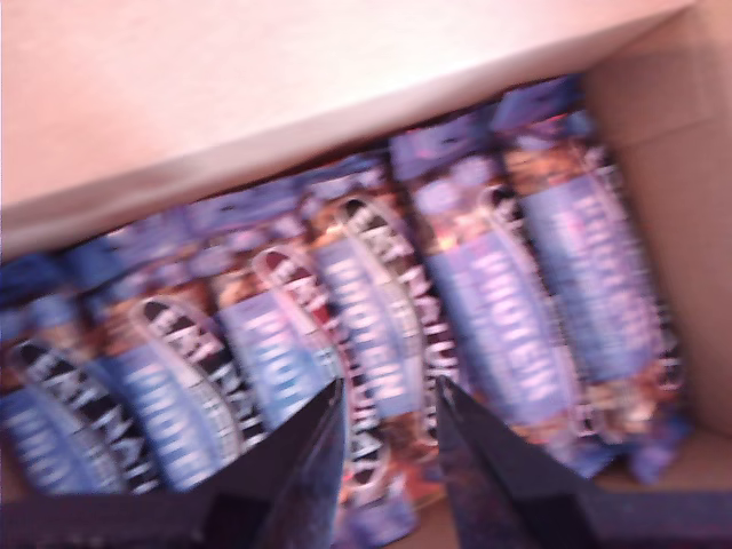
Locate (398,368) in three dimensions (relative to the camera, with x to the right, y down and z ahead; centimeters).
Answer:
(0.9, 3.1, 18.0)

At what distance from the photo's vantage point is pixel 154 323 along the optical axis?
178 millimetres

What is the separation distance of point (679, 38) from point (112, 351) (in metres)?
0.189

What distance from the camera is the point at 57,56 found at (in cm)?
9.9

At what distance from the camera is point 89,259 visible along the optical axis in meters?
0.176

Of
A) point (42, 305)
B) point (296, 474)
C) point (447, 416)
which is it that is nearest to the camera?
point (296, 474)

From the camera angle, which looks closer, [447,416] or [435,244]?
[447,416]

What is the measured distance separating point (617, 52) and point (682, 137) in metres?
0.030

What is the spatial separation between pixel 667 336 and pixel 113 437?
0.624ft

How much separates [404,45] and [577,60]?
61 mm

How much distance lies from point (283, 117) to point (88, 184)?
45mm

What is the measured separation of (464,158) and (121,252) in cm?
12.0

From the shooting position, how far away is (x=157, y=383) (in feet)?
0.581

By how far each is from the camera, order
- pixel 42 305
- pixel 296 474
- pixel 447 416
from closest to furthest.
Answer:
pixel 296 474, pixel 447 416, pixel 42 305

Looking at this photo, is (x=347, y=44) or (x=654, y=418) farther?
(x=654, y=418)

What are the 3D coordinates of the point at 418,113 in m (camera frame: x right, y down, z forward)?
(0.013, -0.050, 0.155)

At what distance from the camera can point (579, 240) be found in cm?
16.8

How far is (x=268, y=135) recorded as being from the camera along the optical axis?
4.77 inches

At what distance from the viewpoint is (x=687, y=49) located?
5.09 inches

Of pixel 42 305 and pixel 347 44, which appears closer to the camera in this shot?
pixel 347 44

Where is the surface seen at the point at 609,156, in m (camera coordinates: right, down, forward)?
(0.076, -0.040, 0.169)

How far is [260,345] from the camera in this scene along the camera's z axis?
0.594 feet

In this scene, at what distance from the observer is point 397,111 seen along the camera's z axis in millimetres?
140
